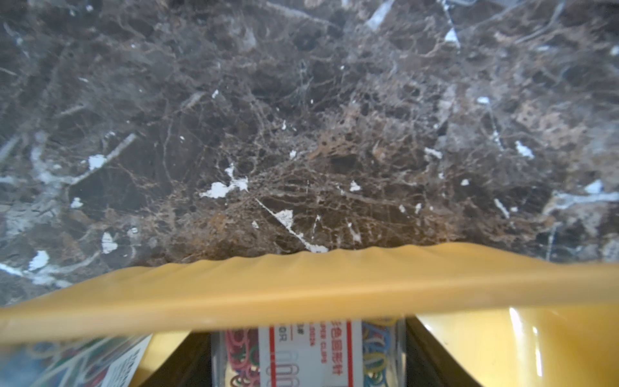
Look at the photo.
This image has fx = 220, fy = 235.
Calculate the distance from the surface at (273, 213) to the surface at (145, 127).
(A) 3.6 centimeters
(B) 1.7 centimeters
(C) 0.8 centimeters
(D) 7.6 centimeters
(D) 7.6 centimeters

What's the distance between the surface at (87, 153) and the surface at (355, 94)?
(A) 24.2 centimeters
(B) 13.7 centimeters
(B) 13.7 centimeters

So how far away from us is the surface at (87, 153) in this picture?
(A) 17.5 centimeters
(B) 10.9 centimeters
(B) 10.9 centimeters

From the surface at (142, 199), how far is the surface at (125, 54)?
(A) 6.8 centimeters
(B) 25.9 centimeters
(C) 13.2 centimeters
(A) 6.8 centimeters

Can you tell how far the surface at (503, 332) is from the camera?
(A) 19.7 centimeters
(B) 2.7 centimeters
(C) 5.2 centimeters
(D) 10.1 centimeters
(D) 10.1 centimeters

